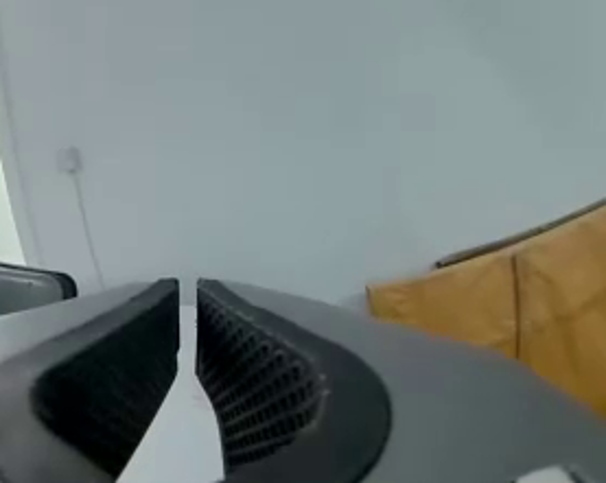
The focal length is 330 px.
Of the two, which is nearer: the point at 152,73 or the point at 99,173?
the point at 152,73

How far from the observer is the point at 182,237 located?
0.878m

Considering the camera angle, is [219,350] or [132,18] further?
[132,18]

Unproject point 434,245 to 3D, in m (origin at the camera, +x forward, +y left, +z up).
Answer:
(0.870, -0.323, -0.021)

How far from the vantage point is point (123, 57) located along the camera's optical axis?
67.1 cm

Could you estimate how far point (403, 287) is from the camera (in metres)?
0.789

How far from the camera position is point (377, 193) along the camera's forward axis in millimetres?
816

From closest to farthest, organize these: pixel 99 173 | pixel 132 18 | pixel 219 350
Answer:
pixel 219 350 → pixel 132 18 → pixel 99 173

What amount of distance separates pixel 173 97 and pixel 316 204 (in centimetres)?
44.3

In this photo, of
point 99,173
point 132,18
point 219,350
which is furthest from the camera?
point 99,173

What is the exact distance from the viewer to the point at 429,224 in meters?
0.848

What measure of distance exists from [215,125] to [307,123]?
0.222 m

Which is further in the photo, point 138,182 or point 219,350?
point 138,182

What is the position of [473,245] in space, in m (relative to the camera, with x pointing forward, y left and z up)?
(0.866, -0.425, -0.028)

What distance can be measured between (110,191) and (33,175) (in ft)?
1.031

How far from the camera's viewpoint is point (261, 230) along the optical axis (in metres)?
0.861

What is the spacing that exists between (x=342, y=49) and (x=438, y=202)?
425 millimetres

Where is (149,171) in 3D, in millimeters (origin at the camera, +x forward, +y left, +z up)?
(799, 397, 170)

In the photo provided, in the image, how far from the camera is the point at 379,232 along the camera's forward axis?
0.857m

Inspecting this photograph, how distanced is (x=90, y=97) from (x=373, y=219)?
2.678ft

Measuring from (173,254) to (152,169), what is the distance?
252mm

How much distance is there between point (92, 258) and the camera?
0.927 m

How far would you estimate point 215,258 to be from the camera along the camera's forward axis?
90.0 centimetres
